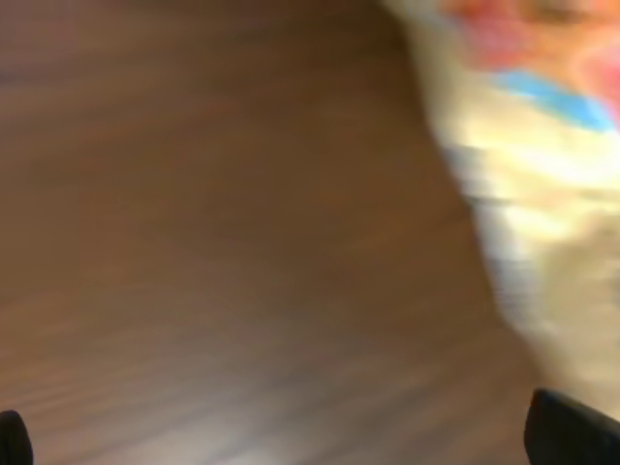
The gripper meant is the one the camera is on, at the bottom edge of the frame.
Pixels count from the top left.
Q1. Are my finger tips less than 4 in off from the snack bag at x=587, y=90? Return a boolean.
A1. False

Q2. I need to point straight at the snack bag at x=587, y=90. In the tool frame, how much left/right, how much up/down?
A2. 5.5 in to the right, 2.1 in up

